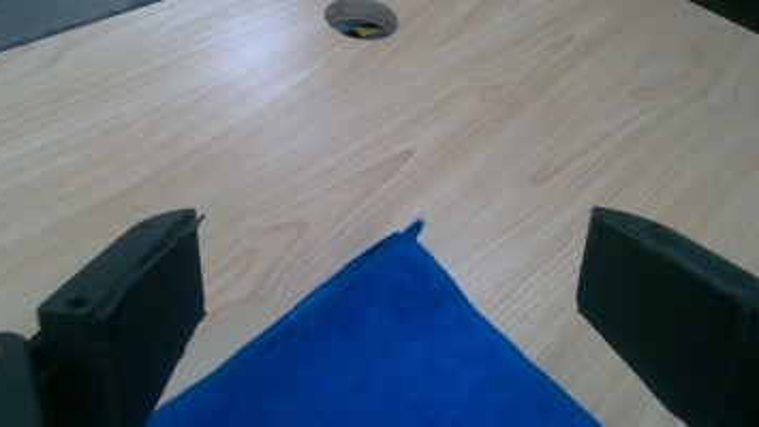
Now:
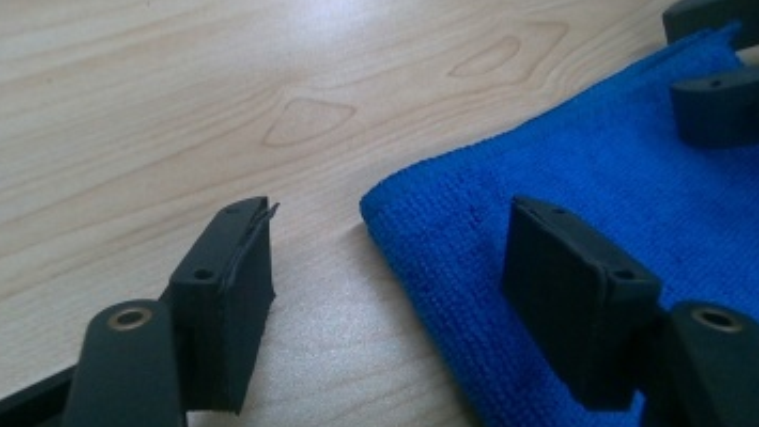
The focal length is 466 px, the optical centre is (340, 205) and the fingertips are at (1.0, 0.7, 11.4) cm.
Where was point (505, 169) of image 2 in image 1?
[204, 415]
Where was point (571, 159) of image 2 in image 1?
[272, 383]
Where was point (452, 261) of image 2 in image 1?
out of view
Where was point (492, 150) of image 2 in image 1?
[200, 391]
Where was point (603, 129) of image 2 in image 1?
[312, 339]
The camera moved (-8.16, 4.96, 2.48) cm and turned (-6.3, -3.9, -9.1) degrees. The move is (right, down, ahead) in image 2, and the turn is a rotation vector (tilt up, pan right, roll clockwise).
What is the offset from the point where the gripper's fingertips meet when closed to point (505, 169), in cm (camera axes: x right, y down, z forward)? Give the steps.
Match in image 1: (204, 415)
Lens distortion: small
Without the rotation = (204, 415) rotated by (6.3, 3.9, 9.1) degrees = (217, 333)
Parallax in x = 217 - 505 = -288 px
Pixels from centre = 217 - 340 = -123 px
Depth = (focal length * move right - pixels from centre * move ahead) / parallax = (466 * (-8.16) - (-123) * 2.48) / (-288) = (-3802.56 - (-305.04)) / (-288) = -3497.52 / (-288) = 12.1 cm
Right of the camera = (x - centre x) * depth / focal length = (505 - 340) * 12.1 / 466 = 4.3 cm
Down from the camera = (y - centre y) * depth / focal length = (169 - 205) * 12.1 / 466 = -0.9 cm
From the fingertips = (right, down, depth) - fingertips = (4.3, -0.9, 12.1) - (1.0, 0.7, 11.4) = (3.3, -1.6, 0.7) cm
Between the fingers? maybe
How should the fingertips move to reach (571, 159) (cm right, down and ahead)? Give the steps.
Match in image 1: (272, 383)
Lens distortion: small
Without the rotation = (272, 383) rotated by (6.3, 3.9, 9.1) degrees = (284, 315)
Parallax in x = 284 - 571 = -287 px
Pixels from centre = 284 - 340 = -56 px
Depth = (focal length * move right - pixels from centre * move ahead) / parallax = (466 * (-8.16) - (-56) * 2.48) / (-287) = (-3802.56 - (-138.88)) / (-287) = -3663.68 / (-287) = 12.8 cm
Right of the camera = (x - centre x) * depth / focal length = (571 - 340) * 12.8 / 466 = 6.3 cm
Down from the camera = (y - centre y) * depth / focal length = (159 - 205) * 12.8 / 466 = -1.3 cm
From the fingertips = (right, down, depth) - fingertips = (6.3, -1.3, 12.8) - (1.0, 0.7, 11.4) = (5.3, -2.0, 1.4) cm
Between the fingers? no
